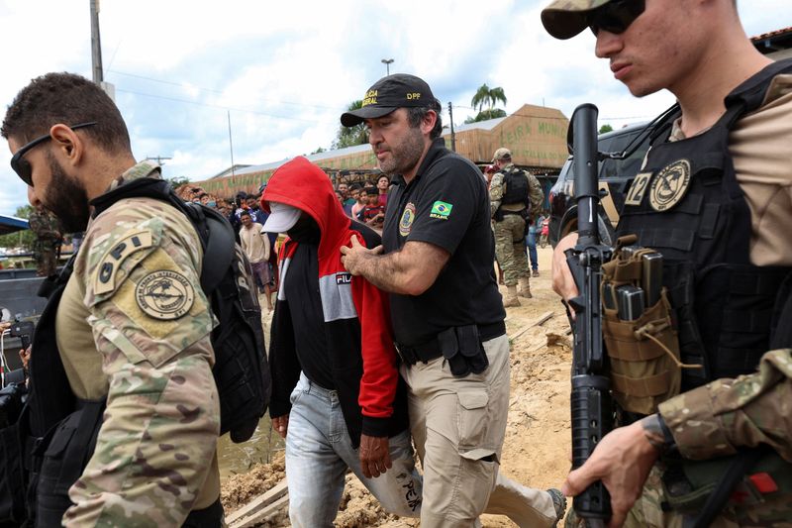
The black sunglasses seen at (x=24, y=163): how long in feet? Just the number.
Answer:
0.6
Estimate how far from the lens the black backpack seen at (x=226, y=307) is. Measure in feet. Just the number.
Answer:
4.3
Please tell me the depth of the rifle magazine pouch seen at (x=640, y=346) as seen from the camera. Measure in feet. Just the number.
Answer:
3.7
Held next to each other, which is bigger, the rifle magazine pouch seen at (x=640, y=346) or the black backpack seen at (x=226, y=307)?
Answer:
black backpack
